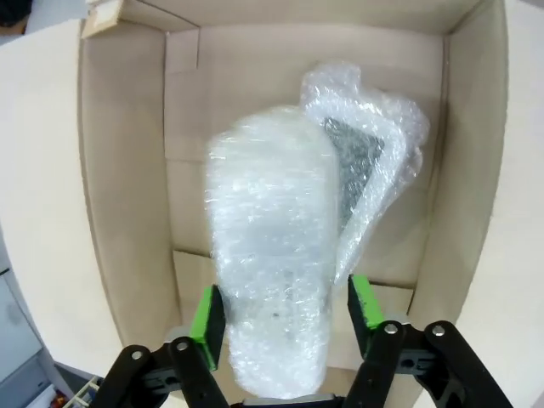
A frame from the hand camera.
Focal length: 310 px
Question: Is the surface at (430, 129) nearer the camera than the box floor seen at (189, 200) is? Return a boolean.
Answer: true

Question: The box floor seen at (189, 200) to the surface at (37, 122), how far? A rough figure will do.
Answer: Straight line: 160 millimetres.

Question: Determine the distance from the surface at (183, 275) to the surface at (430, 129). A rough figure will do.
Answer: It comes to 283 millimetres.

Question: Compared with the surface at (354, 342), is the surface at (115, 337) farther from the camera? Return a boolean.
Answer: false

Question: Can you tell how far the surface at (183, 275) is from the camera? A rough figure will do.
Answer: 325 millimetres or so.

